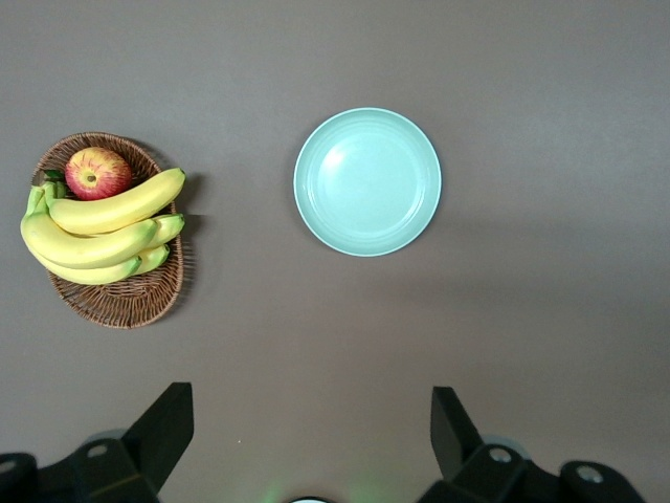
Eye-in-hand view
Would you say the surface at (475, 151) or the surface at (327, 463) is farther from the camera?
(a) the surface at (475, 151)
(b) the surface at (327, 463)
b
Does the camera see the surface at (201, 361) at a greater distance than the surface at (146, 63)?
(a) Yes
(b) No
a
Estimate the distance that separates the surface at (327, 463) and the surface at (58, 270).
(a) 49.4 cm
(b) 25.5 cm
a
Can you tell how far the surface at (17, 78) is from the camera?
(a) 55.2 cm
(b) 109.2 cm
a
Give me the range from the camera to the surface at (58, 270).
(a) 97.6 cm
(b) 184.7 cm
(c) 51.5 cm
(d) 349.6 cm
c
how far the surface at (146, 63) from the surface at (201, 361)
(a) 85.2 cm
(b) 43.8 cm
b
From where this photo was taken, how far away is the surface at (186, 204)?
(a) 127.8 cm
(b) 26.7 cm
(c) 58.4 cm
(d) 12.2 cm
c
